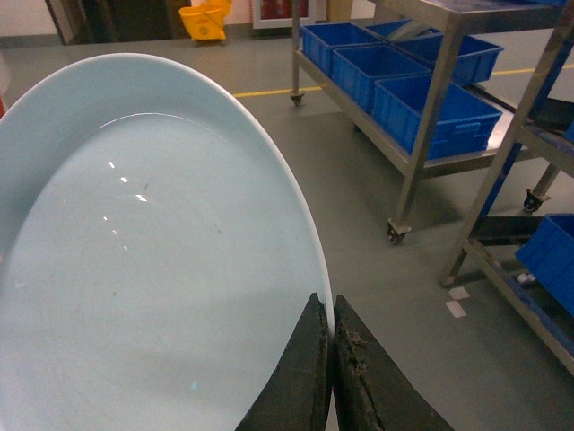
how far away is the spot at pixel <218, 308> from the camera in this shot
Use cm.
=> 12.2 cm.
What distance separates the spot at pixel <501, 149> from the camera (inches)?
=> 39.7 in.
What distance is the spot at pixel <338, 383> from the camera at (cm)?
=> 8.4 cm.
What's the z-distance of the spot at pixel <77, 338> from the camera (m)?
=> 0.141 m.
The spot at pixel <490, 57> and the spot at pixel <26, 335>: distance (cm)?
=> 230.9 cm.
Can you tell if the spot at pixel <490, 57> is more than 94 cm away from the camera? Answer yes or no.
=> Yes.
